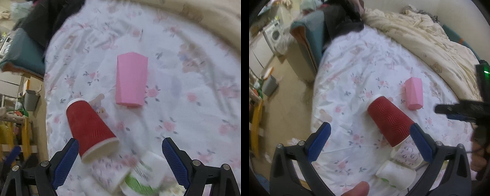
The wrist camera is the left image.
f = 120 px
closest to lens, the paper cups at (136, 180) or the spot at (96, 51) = the paper cups at (136, 180)
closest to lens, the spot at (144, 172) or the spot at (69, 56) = the spot at (144, 172)
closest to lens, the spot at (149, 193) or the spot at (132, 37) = the spot at (149, 193)
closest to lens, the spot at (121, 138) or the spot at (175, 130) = the spot at (175, 130)
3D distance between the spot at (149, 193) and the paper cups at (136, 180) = 33 mm
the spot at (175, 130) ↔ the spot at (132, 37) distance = 253 mm
